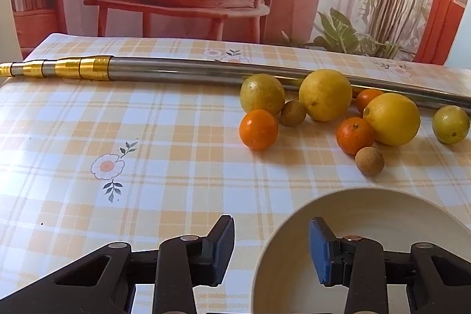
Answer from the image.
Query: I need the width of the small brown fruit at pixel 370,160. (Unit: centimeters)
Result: It measures about 2.9 cm.
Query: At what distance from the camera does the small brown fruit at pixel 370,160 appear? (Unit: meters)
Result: Looks like 0.289 m.
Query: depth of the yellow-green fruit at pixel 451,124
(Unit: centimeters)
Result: About 33.7 cm from the camera.
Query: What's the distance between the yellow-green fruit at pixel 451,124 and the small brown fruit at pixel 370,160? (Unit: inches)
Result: Close to 5.3 in.
